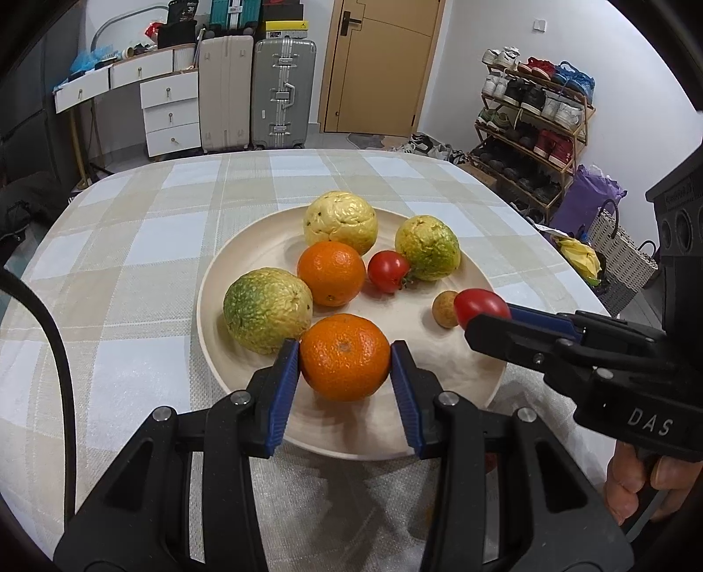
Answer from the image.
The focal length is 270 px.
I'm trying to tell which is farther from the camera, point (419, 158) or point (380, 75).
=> point (380, 75)
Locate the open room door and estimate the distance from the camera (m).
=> not found
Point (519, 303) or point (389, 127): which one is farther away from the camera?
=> point (389, 127)
